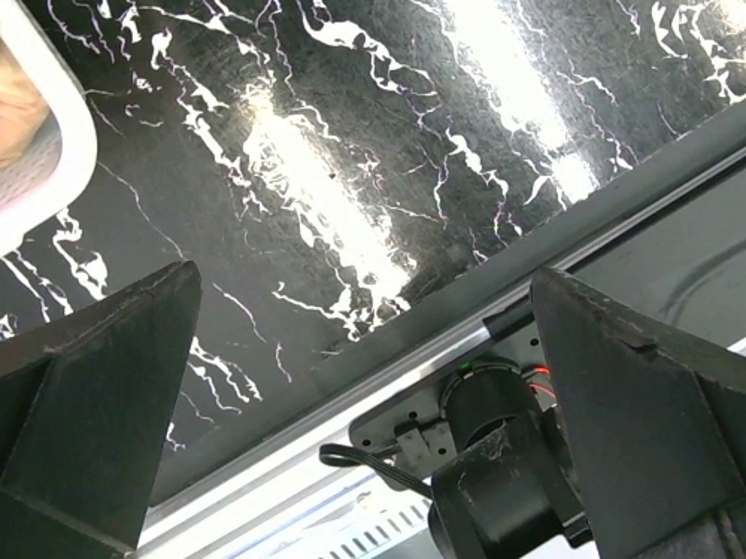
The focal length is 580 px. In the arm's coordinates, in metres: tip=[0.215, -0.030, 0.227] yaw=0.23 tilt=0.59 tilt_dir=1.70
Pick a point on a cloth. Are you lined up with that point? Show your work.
Cloth: at (11, 111)
Spot straight below the gripper: (346, 140)
Offset right in the picture ≈ -0.167 m
Offset up in the picture ≈ 0.024 m
Picture right, in the arm's axes = (cos(yaw), sin(yaw)) = (cos(0.23), sin(0.23)) = (0.974, 0.228)
Picture up, in the arm's axes = (-sin(yaw), cos(yaw)) = (-0.228, 0.974)
Move = offset right * picture right + offset up * picture up = -0.167 * (0.974, 0.228) + 0.024 * (-0.228, 0.974) = (-0.168, -0.015) m
New position = tip + move = (0.215, -0.030) + (-0.168, -0.015) = (0.047, -0.045) m
Length of the move = sqrt((-0.168)^2 + (-0.015)^2) = 0.169 m
Lined up (within 0.02 m)? 0.169 >= 0.02, so no
